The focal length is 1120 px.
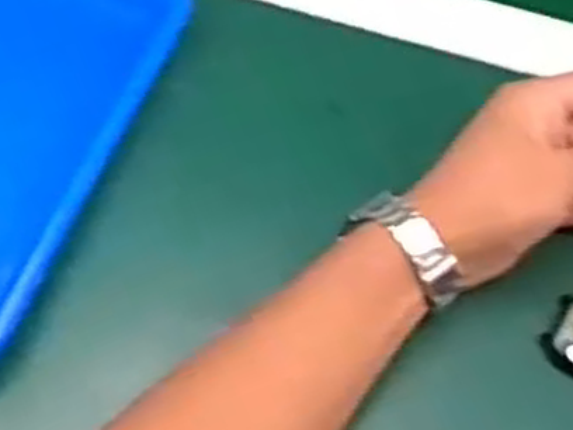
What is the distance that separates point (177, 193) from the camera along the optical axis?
1.863ft

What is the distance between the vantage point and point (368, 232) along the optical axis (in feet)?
1.576

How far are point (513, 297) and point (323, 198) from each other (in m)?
0.106

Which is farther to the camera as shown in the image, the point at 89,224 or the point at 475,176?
the point at 89,224

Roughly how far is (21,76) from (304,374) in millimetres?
228

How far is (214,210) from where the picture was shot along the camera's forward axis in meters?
0.573

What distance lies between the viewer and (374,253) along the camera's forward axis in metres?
0.478

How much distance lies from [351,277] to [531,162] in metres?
0.096

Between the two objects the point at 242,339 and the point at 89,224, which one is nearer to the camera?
the point at 242,339

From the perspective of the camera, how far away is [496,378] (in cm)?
51.3

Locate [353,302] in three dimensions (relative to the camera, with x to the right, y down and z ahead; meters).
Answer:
(0.028, 0.036, 0.477)

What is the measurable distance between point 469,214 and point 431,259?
0.086 ft

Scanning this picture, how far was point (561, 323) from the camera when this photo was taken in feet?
1.711

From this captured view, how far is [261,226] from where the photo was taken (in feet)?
1.893

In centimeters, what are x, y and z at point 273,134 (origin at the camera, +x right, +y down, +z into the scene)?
(-0.7, -4.1, 56.3)

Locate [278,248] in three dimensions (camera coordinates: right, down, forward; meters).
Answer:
(-0.004, 0.017, 0.579)

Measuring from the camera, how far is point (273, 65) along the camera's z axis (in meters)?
0.561

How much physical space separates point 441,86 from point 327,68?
58mm

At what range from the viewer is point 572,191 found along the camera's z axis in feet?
1.642

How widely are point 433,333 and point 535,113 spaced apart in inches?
4.37
